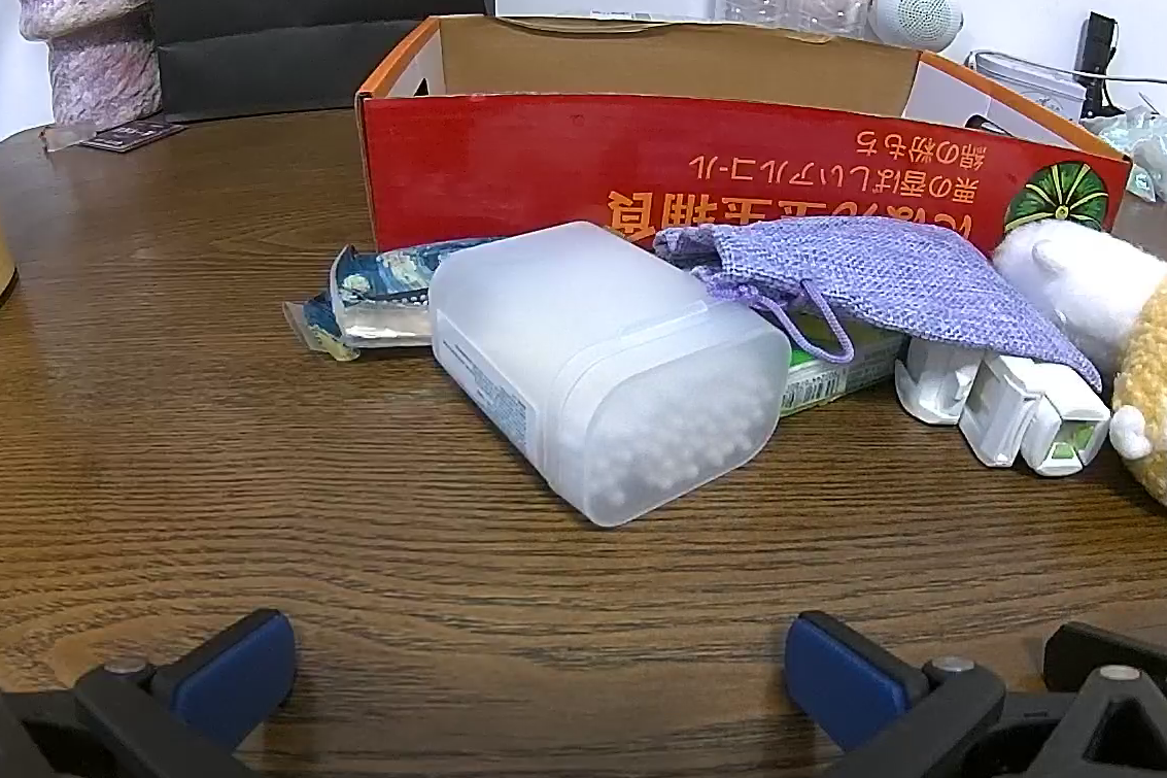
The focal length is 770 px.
If the blue printed packet at column 375, row 298 stays put and the white plastic gadget is nudged so they touch, which way is the white plastic gadget nudged, left or right, as the camera sees it?
A) left
B) right
A
Trimming a strip off just one side edge, which side, left or right, would you crop to cut out the blue printed packet at column 375, row 298 but keep the white plastic gadget?
A) right
B) left
B
